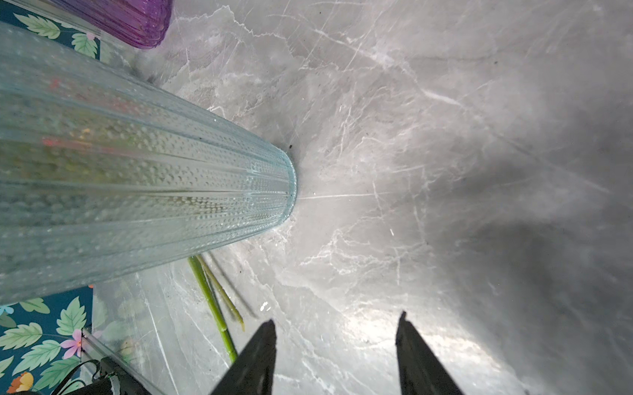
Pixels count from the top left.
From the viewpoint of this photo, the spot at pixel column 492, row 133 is 0.116 m away.
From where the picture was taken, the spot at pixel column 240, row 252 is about 0.248 m away.
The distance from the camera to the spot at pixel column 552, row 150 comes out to 0.101 m.
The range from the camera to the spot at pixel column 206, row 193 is 0.134 m.
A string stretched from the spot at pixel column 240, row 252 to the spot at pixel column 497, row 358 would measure 0.207 m.
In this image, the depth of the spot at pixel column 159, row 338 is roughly 0.364 m.
